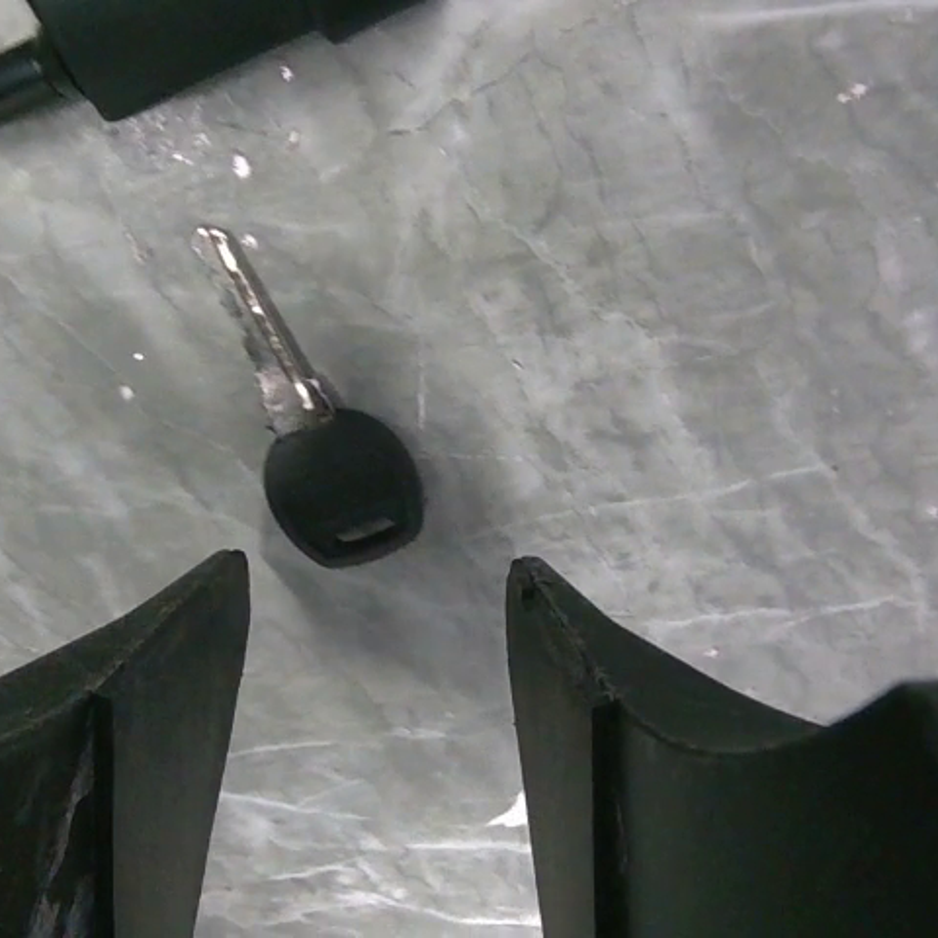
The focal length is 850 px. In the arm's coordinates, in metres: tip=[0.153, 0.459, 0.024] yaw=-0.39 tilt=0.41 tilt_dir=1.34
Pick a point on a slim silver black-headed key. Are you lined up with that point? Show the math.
Slim silver black-headed key: at (341, 469)
Spot straight below the gripper: (379, 559)
Gap right in the picture ≈ -0.006 m
Gap up in the picture ≈ 0.018 m
Picture right, in the arm's axes = (cos(yaw), sin(yaw)) = (cos(-0.39), sin(-0.39)) = (0.925, -0.380)
Picture up, in the arm's axes = (-sin(yaw), cos(yaw)) = (0.380, 0.925)
Move = gap right × picture right + gap up × picture up = -0.006 × (0.925, -0.380) + 0.018 × (0.380, 0.925) = (0.001, 0.019) m
New position = tip + move = (0.153, 0.459) + (0.001, 0.019) = (0.154, 0.478) m
Distance to move = √(0.001² + 0.019²) = 0.019 m
Lined up (within 0.02 m)? 0.019 < 0.02, so yes
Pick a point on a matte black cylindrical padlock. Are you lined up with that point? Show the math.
Matte black cylindrical padlock: at (116, 53)
Spot straight below the gripper: (379, 559)
Gap right in the picture ≈ -0.028 m
Gap up in the picture ≈ 0.082 m
Picture right, in the arm's axes = (cos(yaw), sin(yaw)) = (cos(-0.39), sin(-0.39)) = (0.925, -0.380)
Picture up, in the arm's axes = (-sin(yaw), cos(yaw)) = (0.380, 0.925)
Move = gap right × picture right + gap up × picture up = -0.028 × (0.925, -0.380) + 0.082 × (0.380, 0.925) = (0.005, 0.086) m
New position = tip + move = (0.153, 0.459) + (0.005, 0.086) = (0.158, 0.545) m
Distance to move = √(0.005² + 0.086²) = 0.086 m
Lined up (within 0.02 m)? 0.086 ≥ 0.02, so no
